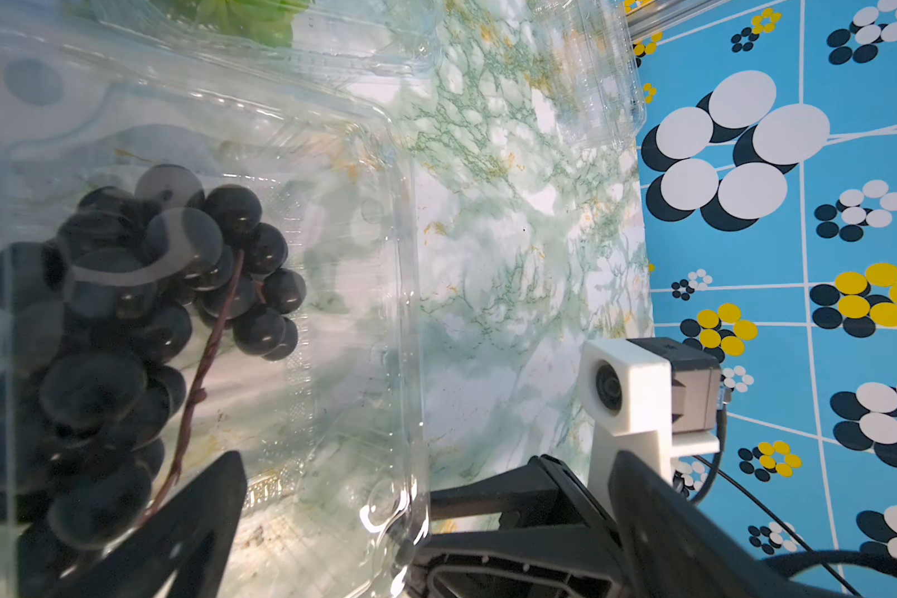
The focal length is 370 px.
With the gripper as reference, the container at (329,10) sits to the left.
The forward offset of the container at (329,10) from the gripper's fingertips along the gripper's axis is 18.7 cm.
Relative to where the jaws point in the wrist view, the container at (329,10) is 11.0 cm up.
